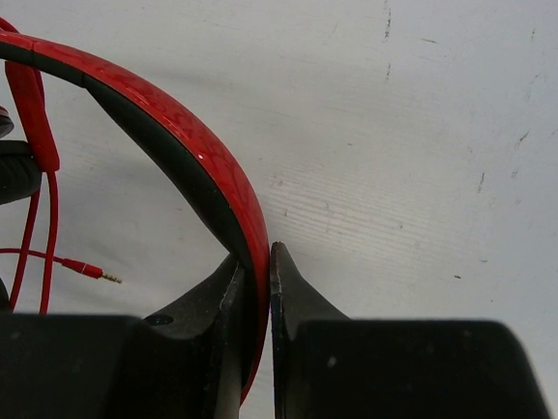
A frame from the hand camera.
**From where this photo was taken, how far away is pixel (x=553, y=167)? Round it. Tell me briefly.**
From the lens, pixel (x=553, y=167) is about 27 cm away.

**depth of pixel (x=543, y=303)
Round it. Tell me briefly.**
The z-distance from the camera to pixel (x=543, y=303) is 26 cm.

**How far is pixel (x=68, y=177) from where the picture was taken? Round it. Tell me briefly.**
The range from the camera to pixel (x=68, y=177) is 28 cm.

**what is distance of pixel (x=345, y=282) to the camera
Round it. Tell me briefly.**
Measured from the camera, pixel (x=345, y=282) is 27 cm away.

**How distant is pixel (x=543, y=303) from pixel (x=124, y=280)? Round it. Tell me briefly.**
As the crow flies, pixel (x=124, y=280) to pixel (x=543, y=303) is 29 cm.

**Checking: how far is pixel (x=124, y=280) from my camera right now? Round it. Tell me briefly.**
The depth of pixel (x=124, y=280) is 27 cm.

